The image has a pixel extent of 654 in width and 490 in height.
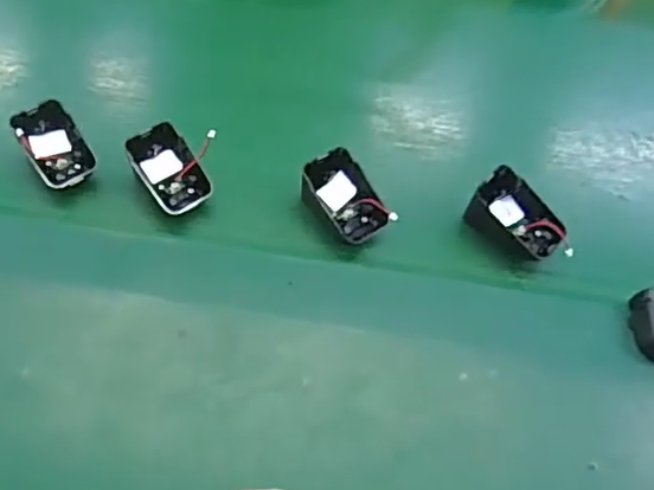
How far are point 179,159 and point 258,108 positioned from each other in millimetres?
382

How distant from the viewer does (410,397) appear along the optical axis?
1.468ft

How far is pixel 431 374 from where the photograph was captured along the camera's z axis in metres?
0.459

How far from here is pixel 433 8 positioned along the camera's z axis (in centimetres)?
79.4

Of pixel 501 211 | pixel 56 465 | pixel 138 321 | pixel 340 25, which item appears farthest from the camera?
pixel 340 25

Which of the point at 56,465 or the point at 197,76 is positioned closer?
the point at 56,465

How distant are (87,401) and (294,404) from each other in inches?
5.06

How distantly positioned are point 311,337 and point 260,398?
0.175 ft

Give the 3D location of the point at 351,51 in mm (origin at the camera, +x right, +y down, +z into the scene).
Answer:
(28, -244, 841)

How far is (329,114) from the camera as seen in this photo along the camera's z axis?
0.877 meters

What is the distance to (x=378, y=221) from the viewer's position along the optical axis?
1.678 feet

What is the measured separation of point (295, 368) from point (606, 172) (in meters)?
0.337

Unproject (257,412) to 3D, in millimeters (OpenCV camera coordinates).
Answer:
(-45, 103, 427)

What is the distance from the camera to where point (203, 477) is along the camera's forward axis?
0.400 m

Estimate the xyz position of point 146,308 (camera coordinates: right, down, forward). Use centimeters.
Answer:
(-12.4, 4.3, 45.3)

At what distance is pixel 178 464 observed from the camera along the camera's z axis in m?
0.401

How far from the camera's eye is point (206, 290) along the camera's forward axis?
0.467 m

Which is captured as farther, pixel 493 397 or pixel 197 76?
pixel 197 76

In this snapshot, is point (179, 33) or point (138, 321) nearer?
point (138, 321)

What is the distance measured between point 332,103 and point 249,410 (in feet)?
1.744

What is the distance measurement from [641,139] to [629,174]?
0.150 feet

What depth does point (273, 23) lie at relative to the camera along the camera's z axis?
2.714ft

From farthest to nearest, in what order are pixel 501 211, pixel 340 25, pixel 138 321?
1. pixel 340 25
2. pixel 501 211
3. pixel 138 321
